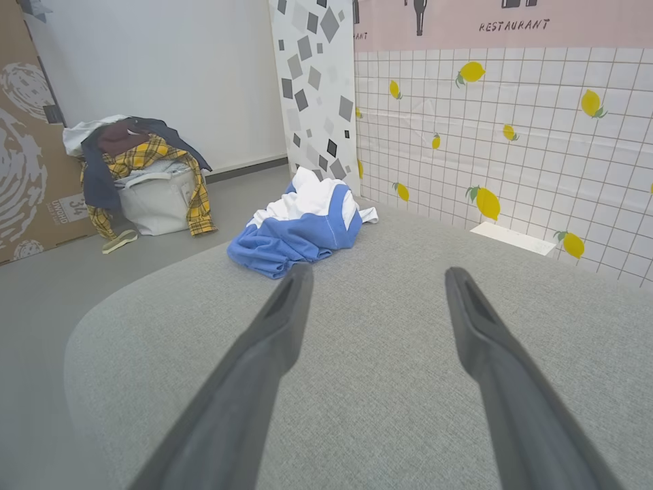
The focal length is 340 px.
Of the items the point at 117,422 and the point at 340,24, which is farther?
the point at 340,24

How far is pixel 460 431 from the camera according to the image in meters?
0.230

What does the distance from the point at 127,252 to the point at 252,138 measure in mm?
951

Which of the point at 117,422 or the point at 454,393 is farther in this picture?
the point at 117,422

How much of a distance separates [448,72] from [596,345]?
86.5 centimetres

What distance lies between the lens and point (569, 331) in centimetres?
29.1

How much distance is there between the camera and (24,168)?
1322 mm

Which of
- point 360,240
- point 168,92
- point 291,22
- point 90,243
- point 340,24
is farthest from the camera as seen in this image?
point 168,92

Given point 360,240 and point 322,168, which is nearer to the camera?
point 360,240

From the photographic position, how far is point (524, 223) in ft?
2.917

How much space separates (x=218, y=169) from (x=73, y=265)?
86.2 centimetres

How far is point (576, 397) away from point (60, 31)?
192.9 cm

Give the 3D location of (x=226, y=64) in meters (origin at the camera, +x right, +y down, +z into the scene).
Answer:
(-0.497, -0.911, 1.757)

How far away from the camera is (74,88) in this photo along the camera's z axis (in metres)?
1.490

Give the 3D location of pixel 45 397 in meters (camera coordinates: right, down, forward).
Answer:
(-0.632, 0.345, 0.812)

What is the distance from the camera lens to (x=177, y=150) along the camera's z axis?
54.14 inches

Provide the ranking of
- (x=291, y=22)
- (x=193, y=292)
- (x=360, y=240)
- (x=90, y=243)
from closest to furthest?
(x=193, y=292), (x=360, y=240), (x=291, y=22), (x=90, y=243)

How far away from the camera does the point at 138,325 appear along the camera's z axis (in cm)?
40.2

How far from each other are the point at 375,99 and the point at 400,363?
3.473 feet

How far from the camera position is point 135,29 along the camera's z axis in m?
1.509

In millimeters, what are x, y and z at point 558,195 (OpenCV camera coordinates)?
(592, -126, 789)

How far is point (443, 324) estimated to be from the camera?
320 mm

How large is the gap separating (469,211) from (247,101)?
1.408 m
